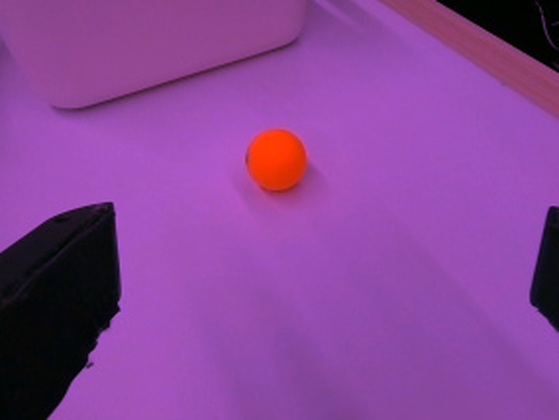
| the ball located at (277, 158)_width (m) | 0.039 |
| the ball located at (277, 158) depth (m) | 0.266 |
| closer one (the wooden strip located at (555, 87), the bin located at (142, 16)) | bin |
